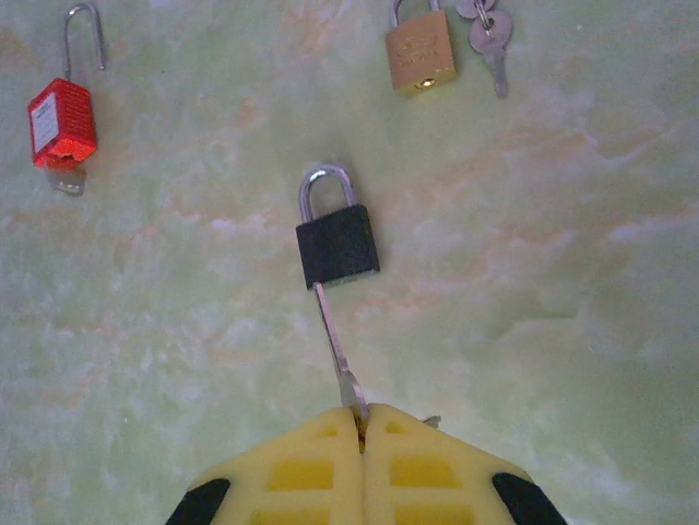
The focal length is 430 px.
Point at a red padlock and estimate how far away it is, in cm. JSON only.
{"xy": [61, 123], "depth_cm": 25.7}
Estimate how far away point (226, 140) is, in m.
0.219
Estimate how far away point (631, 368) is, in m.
0.132
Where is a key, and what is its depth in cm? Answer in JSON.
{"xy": [488, 41], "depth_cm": 15.6}
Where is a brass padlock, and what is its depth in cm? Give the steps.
Pixel: (418, 46)
Endpoints: (387, 50), (448, 39)
Size in the image = √((448 - 387)² + (50 - 39)²) = 62 px
True size ≈ 2.4 cm
Depth = focal length × true size / size in the image = 430 × 2.4 / 62 = 16.6 cm
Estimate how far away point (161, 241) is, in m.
0.239
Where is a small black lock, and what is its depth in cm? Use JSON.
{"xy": [335, 241], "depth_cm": 17.1}
